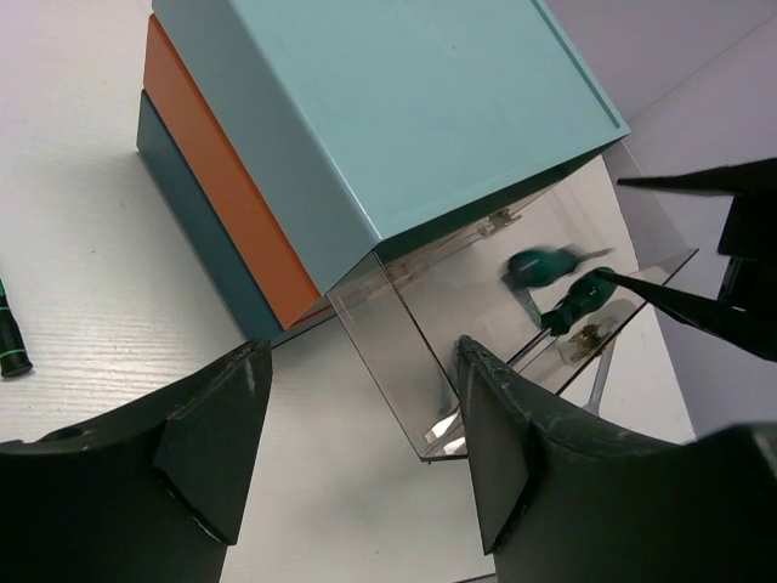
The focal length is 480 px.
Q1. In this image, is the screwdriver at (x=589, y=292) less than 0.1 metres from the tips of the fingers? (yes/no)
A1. No.

